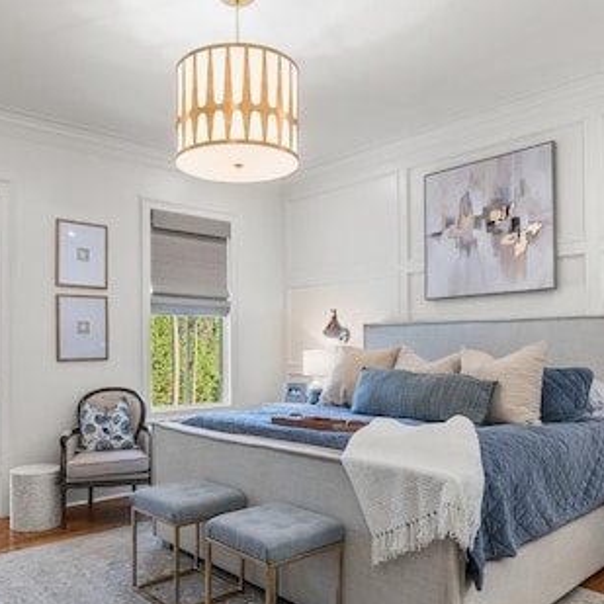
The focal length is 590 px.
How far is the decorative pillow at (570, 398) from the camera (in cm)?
332.8
